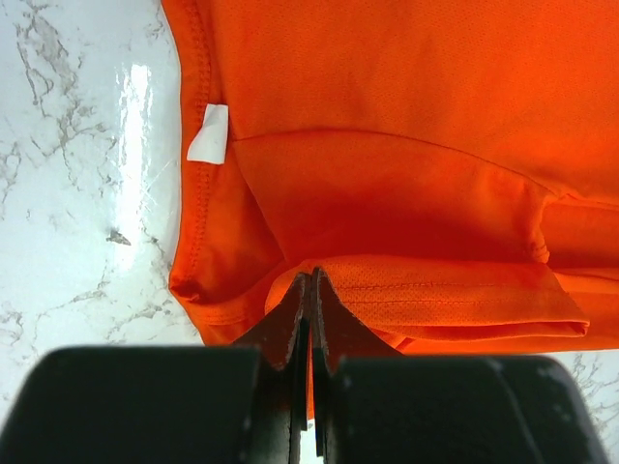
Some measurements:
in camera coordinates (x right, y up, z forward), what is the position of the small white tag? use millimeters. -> (-48, 38, 169)
